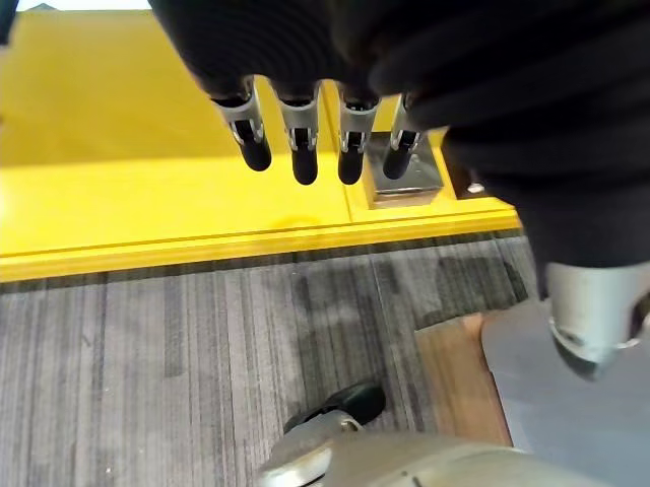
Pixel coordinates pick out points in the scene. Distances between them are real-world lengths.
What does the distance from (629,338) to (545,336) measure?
13.39 inches

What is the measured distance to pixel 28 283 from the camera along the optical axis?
55.8 cm

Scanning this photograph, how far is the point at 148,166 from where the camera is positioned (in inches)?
16.31

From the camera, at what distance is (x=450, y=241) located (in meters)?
0.681

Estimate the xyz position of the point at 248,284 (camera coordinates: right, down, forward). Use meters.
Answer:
(-0.162, 0.045, 0.611)

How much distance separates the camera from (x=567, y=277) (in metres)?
0.067

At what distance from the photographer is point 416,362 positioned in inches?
23.57

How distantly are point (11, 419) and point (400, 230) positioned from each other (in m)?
0.682

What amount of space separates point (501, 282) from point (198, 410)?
63.6 centimetres

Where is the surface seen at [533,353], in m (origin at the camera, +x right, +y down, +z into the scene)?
(0.241, 0.110, 0.373)

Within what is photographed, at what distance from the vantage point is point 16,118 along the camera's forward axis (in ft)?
1.328

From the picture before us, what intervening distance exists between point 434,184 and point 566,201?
0.396 m

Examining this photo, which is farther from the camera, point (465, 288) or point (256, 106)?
point (465, 288)

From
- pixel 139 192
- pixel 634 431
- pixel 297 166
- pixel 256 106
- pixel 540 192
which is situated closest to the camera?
pixel 540 192

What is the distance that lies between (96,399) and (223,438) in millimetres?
220

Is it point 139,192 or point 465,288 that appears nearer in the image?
point 139,192

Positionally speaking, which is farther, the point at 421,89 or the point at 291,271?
the point at 291,271

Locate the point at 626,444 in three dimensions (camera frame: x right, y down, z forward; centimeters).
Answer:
(25.8, 16.1, 27.0)

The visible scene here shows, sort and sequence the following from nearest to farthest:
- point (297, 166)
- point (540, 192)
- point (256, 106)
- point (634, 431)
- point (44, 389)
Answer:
point (540, 192) → point (256, 106) → point (297, 166) → point (634, 431) → point (44, 389)

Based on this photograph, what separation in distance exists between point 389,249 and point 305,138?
1.753ft

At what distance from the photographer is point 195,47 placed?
0.070 meters

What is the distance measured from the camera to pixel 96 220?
15.23 inches

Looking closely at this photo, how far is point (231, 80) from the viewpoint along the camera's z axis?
85 mm
